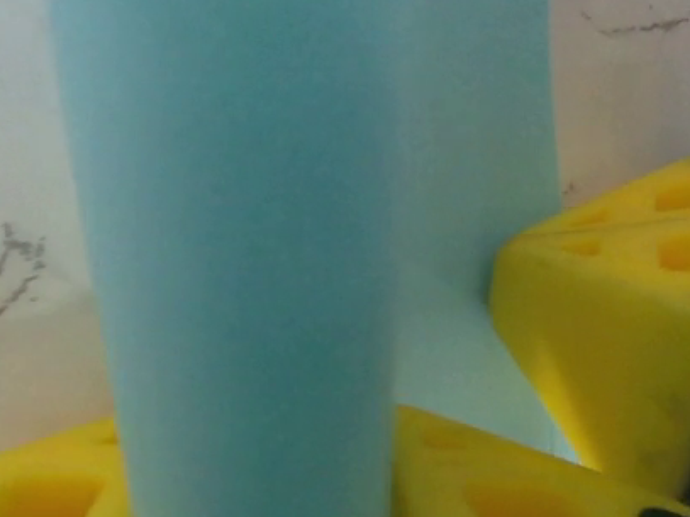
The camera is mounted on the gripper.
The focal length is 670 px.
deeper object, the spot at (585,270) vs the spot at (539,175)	The spot at (539,175).
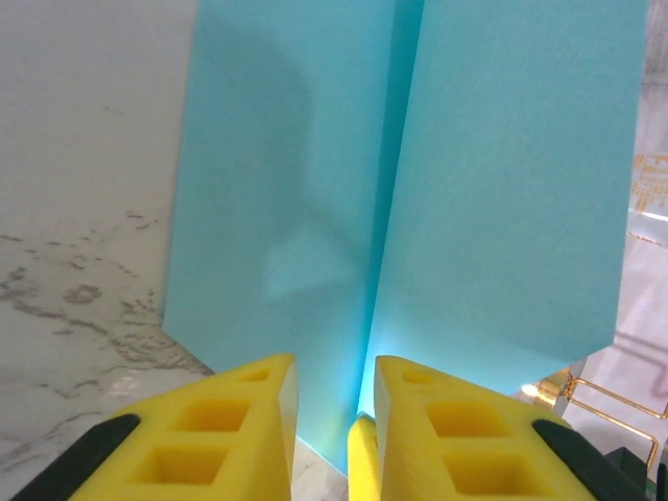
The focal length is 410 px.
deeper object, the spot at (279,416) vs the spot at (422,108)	The spot at (422,108).
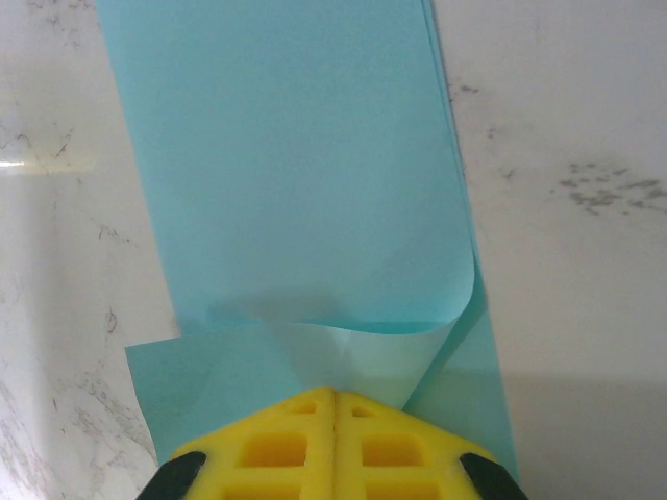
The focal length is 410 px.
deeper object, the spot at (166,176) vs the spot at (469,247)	The spot at (166,176).
